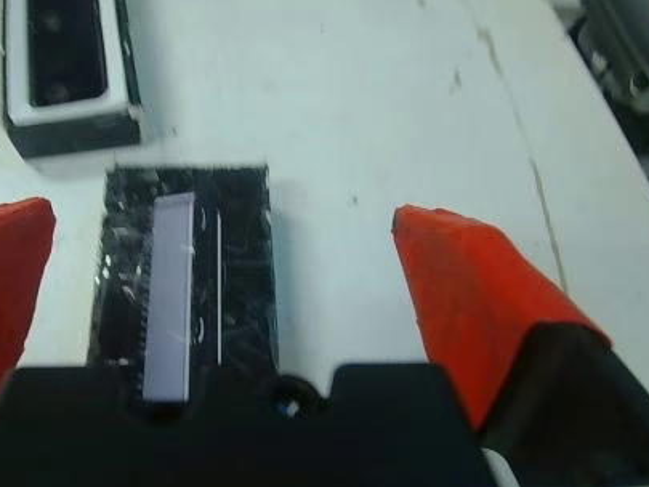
Q: Report the point-to-point distance between pixel 516,50 and pixel 313,90. Use metres.
A: It comes to 0.093 metres.
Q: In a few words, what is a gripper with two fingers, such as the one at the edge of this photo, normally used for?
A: Grasping and moving objects
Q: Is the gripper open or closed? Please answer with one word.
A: Open
Q: How far does pixel 7,120 sit from the reflective strip at 169,292? Use metres.
A: It comes to 0.090 metres.
Q: How far away from the viewer does the reflective strip at 169,292 sit? Use metres.
A: About 0.137 metres from the camera.
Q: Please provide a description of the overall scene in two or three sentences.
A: The photo looks down at a white surface with a brownish crack or line running along its right side. A dark rectangular object bearing a pale grey strip lies near the left, and part of another object with a white frame around a dark centre is visible at the upper left. The red-orange fingers and black body of a gripper occupy the lower part of the view.
